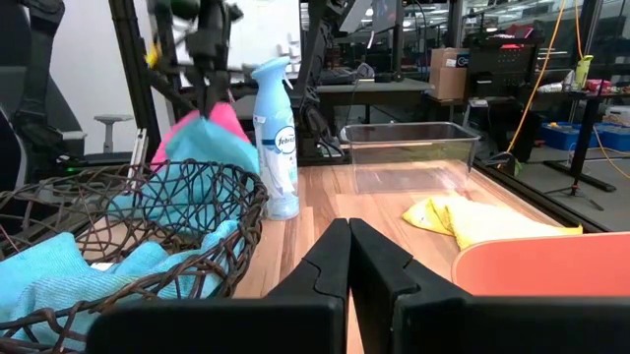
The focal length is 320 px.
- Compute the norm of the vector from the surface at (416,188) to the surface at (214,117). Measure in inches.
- Around 15.3 inches
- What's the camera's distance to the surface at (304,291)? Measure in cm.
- Around 6.1 centimetres
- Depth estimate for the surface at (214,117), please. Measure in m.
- Around 0.536 metres
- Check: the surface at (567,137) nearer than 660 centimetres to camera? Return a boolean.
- True
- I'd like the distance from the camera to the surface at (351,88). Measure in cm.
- Around 112.5 centimetres
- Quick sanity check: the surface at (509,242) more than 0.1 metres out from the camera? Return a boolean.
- True
